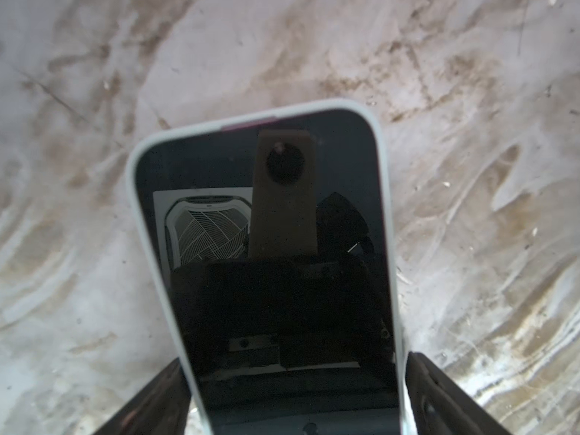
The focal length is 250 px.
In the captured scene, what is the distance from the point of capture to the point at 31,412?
0.098 meters

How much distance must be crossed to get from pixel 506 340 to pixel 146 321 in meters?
0.142

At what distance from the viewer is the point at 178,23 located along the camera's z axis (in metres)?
0.076

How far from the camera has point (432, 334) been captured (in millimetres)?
96

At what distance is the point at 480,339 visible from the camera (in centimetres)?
9.7

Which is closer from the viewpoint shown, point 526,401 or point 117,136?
point 117,136

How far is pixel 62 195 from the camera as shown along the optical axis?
3.28 inches

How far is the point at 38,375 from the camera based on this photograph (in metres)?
0.095

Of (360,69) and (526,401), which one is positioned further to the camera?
(526,401)

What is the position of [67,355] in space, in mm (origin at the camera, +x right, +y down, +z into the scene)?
(-82, 48, 94)

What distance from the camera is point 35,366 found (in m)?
0.094

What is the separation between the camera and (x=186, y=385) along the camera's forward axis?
88mm

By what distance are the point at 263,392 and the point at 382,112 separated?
9.8 centimetres

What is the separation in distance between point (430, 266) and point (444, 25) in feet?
0.242

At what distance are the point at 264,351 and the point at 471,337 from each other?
84mm

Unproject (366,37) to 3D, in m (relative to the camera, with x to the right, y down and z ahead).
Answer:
(0.023, -0.051, 0.077)
